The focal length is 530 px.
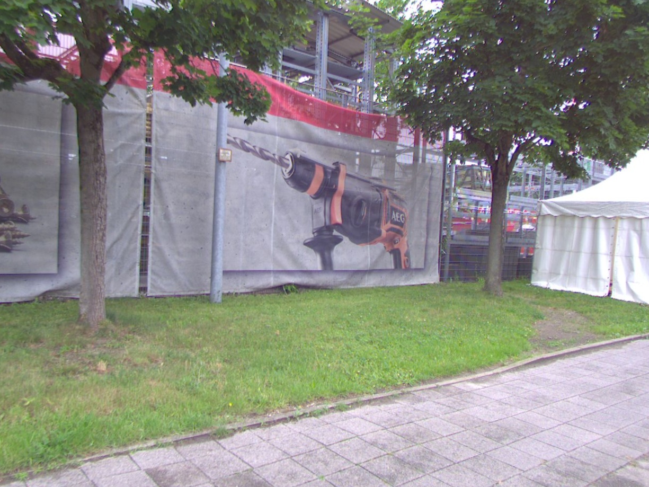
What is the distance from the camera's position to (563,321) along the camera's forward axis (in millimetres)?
9368

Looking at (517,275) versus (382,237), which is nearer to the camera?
(382,237)

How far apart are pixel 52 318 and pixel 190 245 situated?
3.07m

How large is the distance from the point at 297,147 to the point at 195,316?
4.55 m

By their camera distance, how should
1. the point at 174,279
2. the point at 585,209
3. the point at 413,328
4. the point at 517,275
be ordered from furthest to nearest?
the point at 517,275
the point at 585,209
the point at 174,279
the point at 413,328

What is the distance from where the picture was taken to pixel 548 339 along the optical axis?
300 inches

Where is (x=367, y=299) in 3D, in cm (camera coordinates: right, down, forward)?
(77, 99, 973)

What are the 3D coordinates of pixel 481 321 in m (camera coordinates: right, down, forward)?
(2.38, 1.16, 8.30)

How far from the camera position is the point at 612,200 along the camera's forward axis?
13621 mm

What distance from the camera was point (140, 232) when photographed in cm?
970

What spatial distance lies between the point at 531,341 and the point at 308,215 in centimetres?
500

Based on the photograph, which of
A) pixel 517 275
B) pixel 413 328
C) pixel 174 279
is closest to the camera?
pixel 413 328

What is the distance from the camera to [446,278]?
14.8m

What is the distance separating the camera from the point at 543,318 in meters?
9.56

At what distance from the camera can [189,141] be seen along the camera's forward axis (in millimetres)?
8969

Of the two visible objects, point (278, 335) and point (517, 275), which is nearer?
point (278, 335)

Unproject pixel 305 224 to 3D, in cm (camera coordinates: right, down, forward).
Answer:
(-41, -36, 1077)

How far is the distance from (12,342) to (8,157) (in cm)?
321

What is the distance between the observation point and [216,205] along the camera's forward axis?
28.4ft

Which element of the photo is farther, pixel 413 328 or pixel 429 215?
pixel 429 215

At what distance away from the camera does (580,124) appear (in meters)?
9.28

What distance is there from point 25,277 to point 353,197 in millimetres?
6738

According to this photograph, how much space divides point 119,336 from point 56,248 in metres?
2.76
